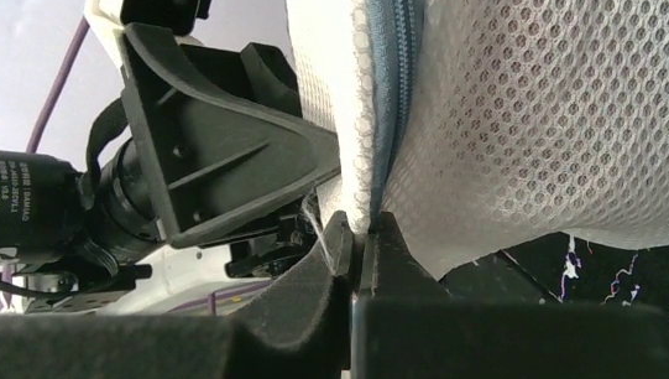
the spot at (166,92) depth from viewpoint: 24 cm
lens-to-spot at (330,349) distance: 7 cm
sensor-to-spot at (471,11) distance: 12 cm
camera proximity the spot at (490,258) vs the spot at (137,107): The spot at (137,107)
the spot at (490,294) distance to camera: 37 cm
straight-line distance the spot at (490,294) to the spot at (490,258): 3 cm
